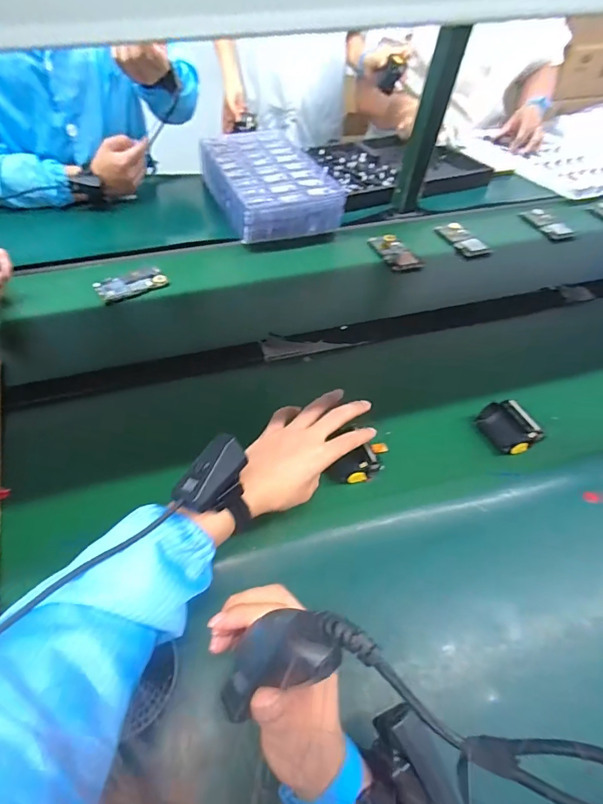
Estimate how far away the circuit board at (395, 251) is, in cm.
84.1
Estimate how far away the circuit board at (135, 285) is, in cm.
76.3
